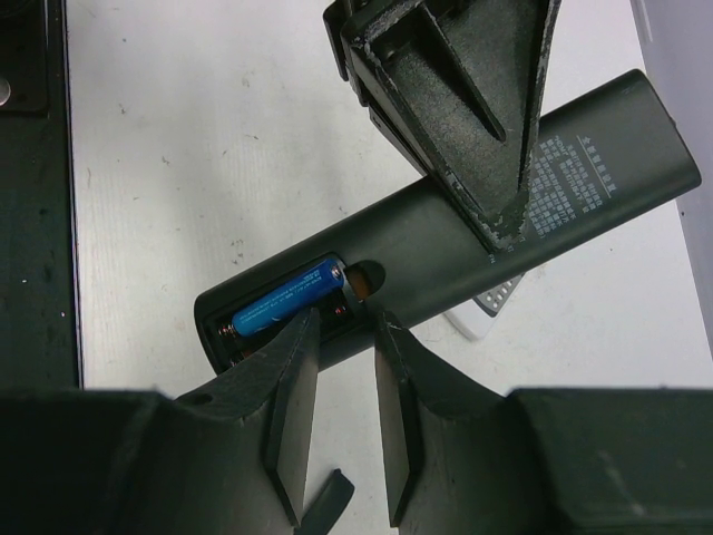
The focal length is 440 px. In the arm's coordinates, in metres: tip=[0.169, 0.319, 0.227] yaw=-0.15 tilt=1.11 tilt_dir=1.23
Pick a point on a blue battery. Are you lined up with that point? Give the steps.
Blue battery: pixel (323, 279)
Going straight down, the gripper lands at: (344, 321)
Gap right in the picture ≈ -0.009 m
Gap up in the picture ≈ 0.014 m
Picture right, in the arm's axes = (cos(yaw), sin(yaw)) = (cos(-0.15), sin(-0.15)) = (0.989, -0.149)
Picture up, in the arm's axes = (-sin(yaw), cos(yaw)) = (0.149, 0.989)
Move = gap right × picture right + gap up × picture up = -0.009 × (0.989, -0.149) + 0.014 × (0.149, 0.989) = (-0.007, 0.015) m
New position = tip + move = (0.169, 0.319) + (-0.007, 0.015) = (0.162, 0.334) m
Distance to move = √((-0.007)² + 0.015²) = 0.017 m
Lined up (within 0.02 m)? 0.017 < 0.02, so yes
